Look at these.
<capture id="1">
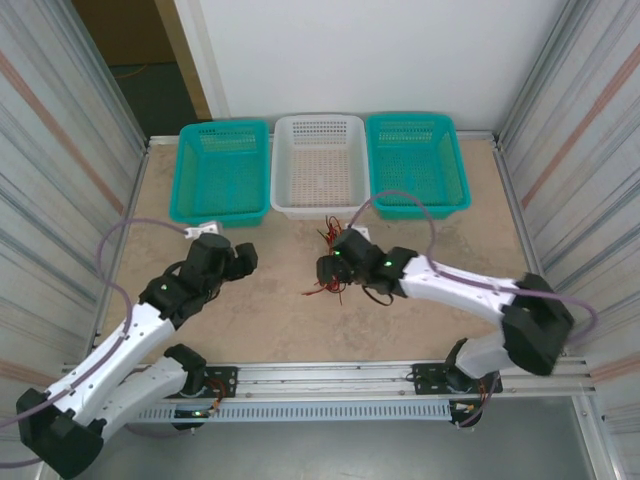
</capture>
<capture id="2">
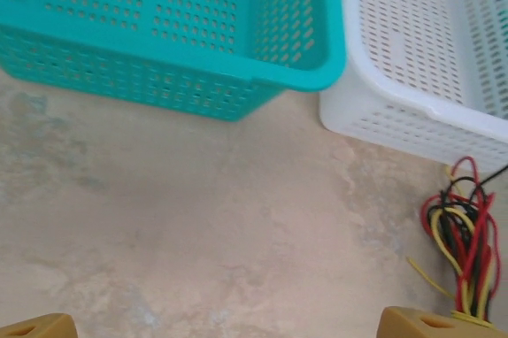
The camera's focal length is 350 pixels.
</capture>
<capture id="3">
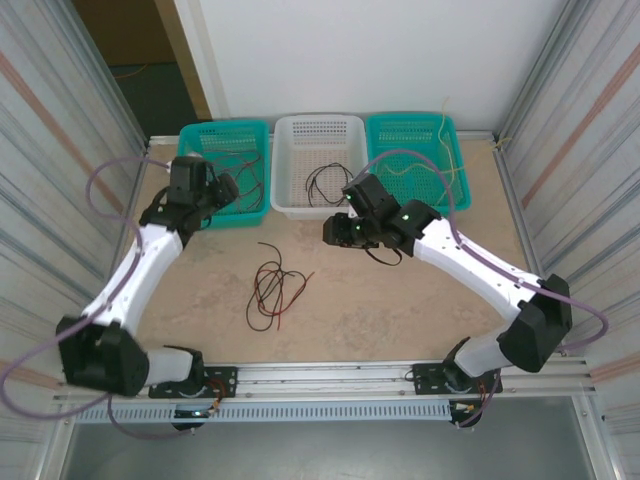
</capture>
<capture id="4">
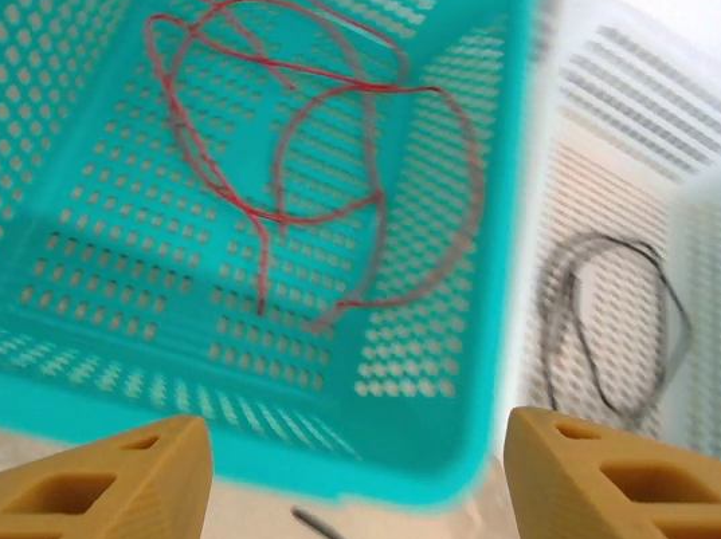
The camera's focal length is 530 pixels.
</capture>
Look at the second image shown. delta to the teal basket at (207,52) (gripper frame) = 9 millimeters to the left; 62 millimeters up; 134 millimeters forward.
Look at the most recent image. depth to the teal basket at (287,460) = 189 millimeters.
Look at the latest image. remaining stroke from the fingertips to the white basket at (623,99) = 365 millimeters.
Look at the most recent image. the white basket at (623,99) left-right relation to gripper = Right.
